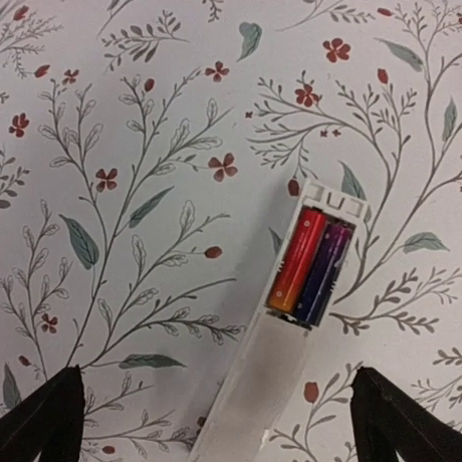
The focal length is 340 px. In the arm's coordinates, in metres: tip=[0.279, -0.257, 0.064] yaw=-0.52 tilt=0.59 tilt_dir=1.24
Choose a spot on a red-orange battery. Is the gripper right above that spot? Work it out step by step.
Red-orange battery: at (312, 221)
Spot straight below the gripper: (231, 353)
Gap right in the image ≈ 0.034 m
Gap up in the image ≈ 0.054 m
Image right, in the arm's axes = (cos(yaw), sin(yaw)) = (cos(-0.52), sin(-0.52)) = (0.868, -0.497)
Image up, in the arm's axes = (-sin(yaw), cos(yaw)) = (0.497, 0.868)
Move = gap right * image right + gap up * image up = 0.034 * (0.868, -0.497) + 0.054 * (0.497, 0.868) = (0.056, 0.030) m
Goal = tip + move = (0.279, -0.257) + (0.056, 0.030) = (0.335, -0.227) m
Distance to move = sqrt(0.056^2 + 0.030^2) = 0.064 m
Lined up (within 0.02 m)? 0.064 >= 0.02, so no
